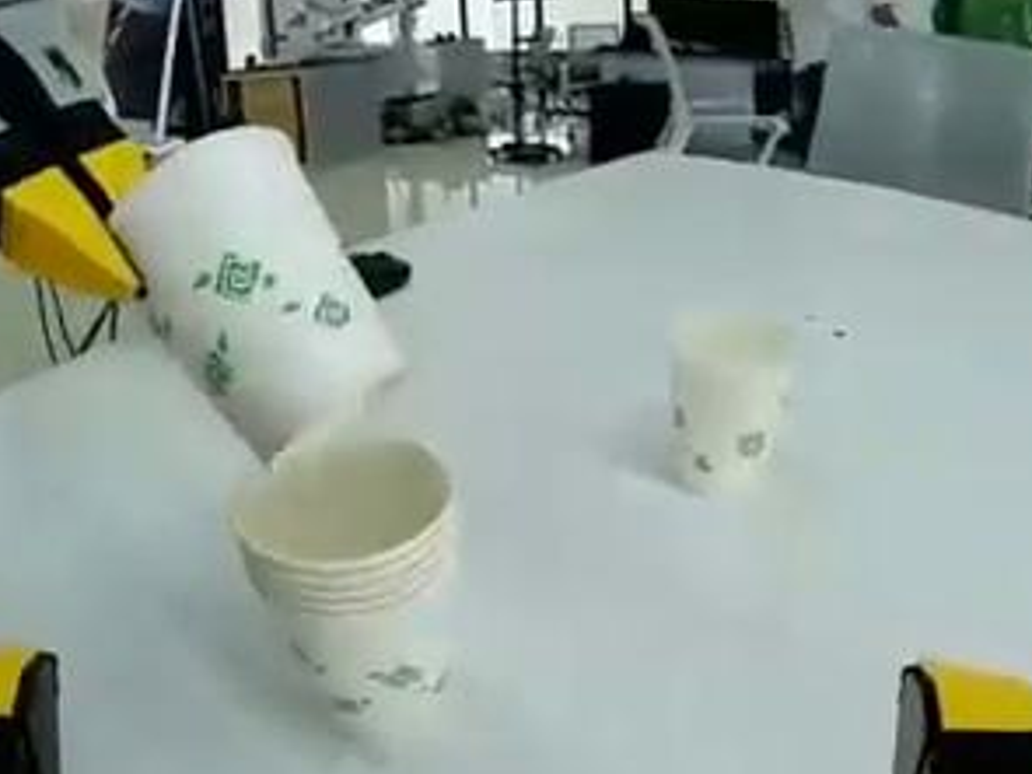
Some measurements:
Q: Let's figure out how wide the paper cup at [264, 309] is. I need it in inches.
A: Around 2.3 in across.
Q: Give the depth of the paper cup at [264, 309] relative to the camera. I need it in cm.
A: About 19.3 cm.
